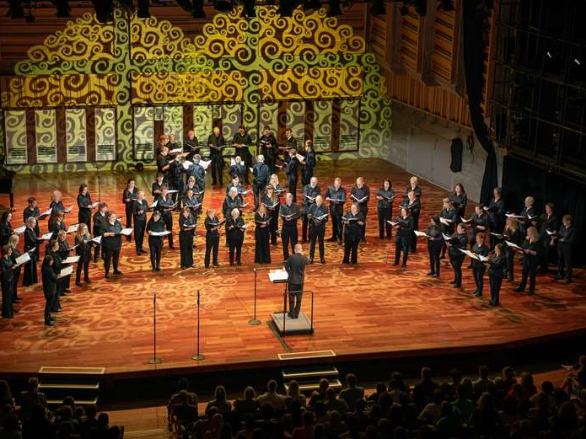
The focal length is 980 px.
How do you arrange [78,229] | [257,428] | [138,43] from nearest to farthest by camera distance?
[257,428] < [78,229] < [138,43]

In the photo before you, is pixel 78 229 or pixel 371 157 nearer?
pixel 78 229

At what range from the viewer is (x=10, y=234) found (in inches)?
633

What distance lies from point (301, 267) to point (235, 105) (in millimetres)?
11246

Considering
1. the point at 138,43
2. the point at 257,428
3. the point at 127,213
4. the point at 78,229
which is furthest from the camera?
the point at 138,43

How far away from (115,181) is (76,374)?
11.3 m

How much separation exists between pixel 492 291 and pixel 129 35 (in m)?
12.1

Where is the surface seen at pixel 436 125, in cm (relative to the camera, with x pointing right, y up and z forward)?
(346, 226, 2372)

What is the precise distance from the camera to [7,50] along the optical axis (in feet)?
75.8

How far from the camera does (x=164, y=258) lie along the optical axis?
17808 mm

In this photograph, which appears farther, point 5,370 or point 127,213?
point 127,213

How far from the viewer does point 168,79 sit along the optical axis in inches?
952

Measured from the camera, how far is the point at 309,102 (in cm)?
2560

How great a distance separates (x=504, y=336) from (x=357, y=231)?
393 cm

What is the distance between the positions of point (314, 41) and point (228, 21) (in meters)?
2.26

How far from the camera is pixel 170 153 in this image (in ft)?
68.0

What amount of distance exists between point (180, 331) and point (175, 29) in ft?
37.8

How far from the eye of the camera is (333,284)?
654 inches

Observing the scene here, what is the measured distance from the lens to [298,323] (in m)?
14.5

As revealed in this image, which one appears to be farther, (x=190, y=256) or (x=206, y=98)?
(x=206, y=98)

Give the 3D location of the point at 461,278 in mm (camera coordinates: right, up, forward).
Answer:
(2898, -1014, 16886)

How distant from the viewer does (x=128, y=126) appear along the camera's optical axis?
2453 centimetres

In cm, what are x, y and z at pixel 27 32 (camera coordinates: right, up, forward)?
(-626, 442, 2308)
